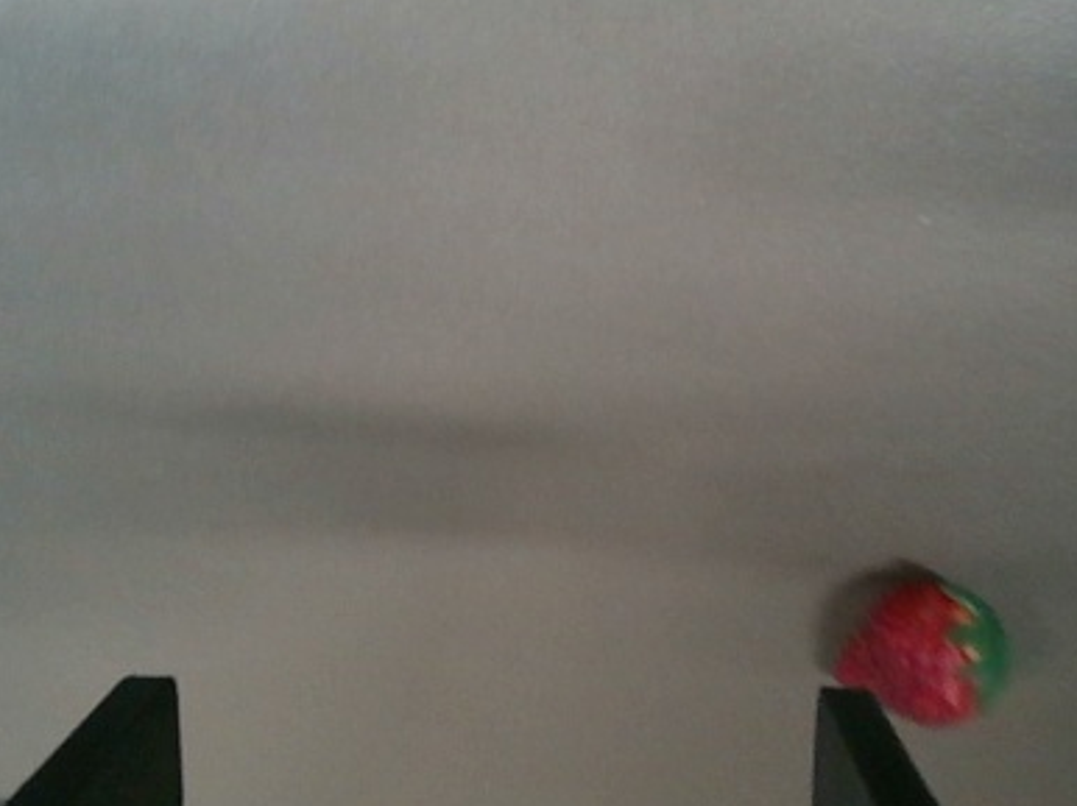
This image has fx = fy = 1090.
**What is the distance between the camera and the small red strawberry (millimetres)? Leave out the unit.**
237

**Does the small red strawberry have a width larger than 10 millimeters?**
yes

